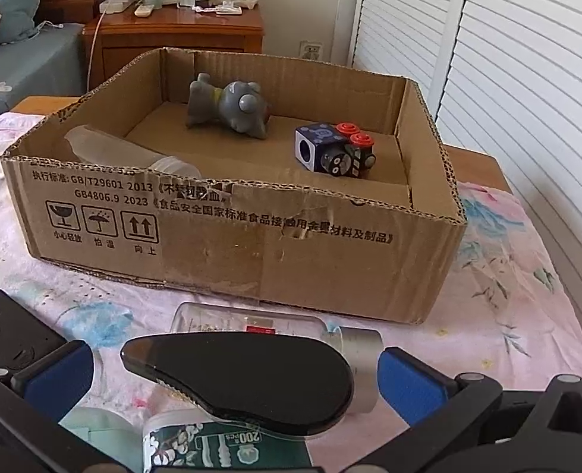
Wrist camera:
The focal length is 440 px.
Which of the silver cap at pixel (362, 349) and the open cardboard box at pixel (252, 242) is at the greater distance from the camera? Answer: open cardboard box
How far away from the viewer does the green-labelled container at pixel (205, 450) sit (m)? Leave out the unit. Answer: 0.139
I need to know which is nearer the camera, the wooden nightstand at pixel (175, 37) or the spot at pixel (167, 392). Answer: spot at pixel (167, 392)
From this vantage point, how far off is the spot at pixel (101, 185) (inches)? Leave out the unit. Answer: 8.2
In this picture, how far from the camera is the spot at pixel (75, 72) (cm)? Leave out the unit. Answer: 99.2
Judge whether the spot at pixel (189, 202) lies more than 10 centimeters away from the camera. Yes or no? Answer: Yes.
